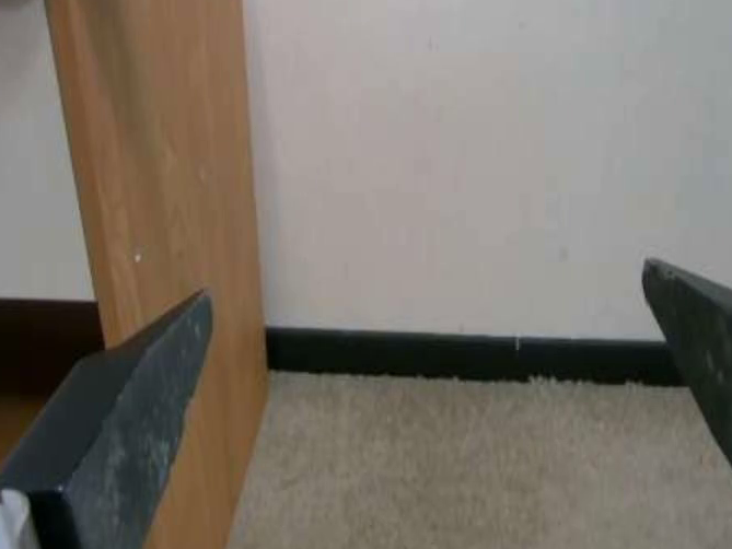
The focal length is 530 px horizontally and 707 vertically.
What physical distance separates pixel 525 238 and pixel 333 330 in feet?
0.943

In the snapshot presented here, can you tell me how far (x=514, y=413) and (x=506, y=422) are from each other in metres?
0.019

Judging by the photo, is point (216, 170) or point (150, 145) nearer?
point (150, 145)

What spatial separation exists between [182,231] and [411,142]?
1.065 ft

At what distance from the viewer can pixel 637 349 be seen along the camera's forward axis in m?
0.761

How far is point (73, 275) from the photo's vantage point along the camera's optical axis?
1.173 feet

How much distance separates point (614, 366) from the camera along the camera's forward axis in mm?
763

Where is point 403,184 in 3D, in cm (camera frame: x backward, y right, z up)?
(-69.3, 4.9, 8.9)

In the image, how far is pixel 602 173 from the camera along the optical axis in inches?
26.57

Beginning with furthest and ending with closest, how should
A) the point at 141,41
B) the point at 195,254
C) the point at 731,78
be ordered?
the point at 731,78
the point at 195,254
the point at 141,41

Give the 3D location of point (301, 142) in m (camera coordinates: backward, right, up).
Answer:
(-0.678, -0.082, 0.127)

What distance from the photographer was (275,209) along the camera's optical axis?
0.715 m

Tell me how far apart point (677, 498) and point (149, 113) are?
624 mm

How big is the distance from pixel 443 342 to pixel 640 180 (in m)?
0.313

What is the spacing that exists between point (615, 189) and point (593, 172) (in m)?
0.037

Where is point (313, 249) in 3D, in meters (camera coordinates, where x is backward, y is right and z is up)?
(-0.736, -0.072, 0.026)

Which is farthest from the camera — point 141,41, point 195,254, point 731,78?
point 731,78

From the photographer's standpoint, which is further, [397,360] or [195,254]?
[397,360]

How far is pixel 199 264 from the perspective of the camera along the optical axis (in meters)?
0.483

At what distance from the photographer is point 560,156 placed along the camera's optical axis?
2.197 feet

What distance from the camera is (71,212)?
341 mm

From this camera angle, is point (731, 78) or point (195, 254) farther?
point (731, 78)

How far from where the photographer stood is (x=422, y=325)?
77.3 centimetres
